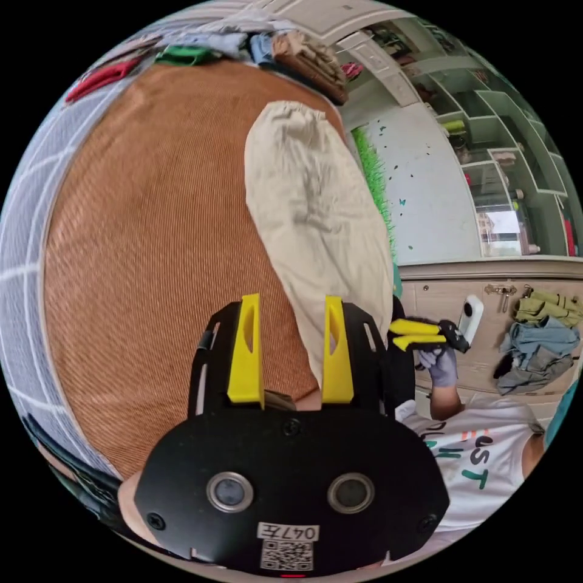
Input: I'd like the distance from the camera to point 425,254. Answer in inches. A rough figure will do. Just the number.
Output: 45
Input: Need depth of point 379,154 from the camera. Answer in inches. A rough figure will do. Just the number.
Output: 47
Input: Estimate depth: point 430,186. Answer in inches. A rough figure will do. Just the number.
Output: 37
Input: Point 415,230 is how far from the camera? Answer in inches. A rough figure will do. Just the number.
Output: 46
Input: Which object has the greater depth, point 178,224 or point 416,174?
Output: point 416,174
